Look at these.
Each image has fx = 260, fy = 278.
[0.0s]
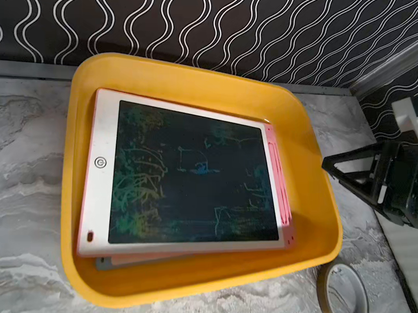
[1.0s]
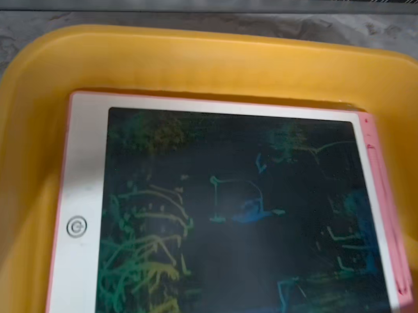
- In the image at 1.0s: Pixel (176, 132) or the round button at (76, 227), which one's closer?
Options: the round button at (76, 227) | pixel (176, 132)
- the round button at (76, 227)
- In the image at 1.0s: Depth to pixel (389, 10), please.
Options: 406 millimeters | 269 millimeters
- 406 millimeters
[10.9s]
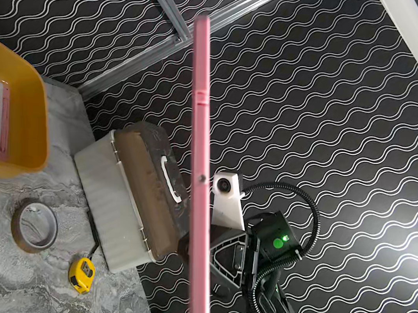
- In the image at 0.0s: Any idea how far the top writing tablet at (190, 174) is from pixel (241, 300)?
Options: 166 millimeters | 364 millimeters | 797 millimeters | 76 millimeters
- 166 millimeters
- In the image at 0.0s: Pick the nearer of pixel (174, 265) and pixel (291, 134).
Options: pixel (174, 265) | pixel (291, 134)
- pixel (174, 265)
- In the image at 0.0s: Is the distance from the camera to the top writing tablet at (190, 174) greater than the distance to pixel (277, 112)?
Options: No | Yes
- No
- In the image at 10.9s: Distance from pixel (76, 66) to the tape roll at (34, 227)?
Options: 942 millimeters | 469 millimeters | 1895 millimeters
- 469 millimeters
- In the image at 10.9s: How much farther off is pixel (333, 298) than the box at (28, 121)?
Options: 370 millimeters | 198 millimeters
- 198 millimeters
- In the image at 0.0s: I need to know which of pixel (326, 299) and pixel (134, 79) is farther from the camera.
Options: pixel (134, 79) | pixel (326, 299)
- pixel (326, 299)
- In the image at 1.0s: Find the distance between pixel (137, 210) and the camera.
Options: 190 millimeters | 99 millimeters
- 190 millimeters
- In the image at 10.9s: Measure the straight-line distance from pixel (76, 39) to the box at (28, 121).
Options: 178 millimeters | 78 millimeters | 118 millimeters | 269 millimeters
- 269 millimeters
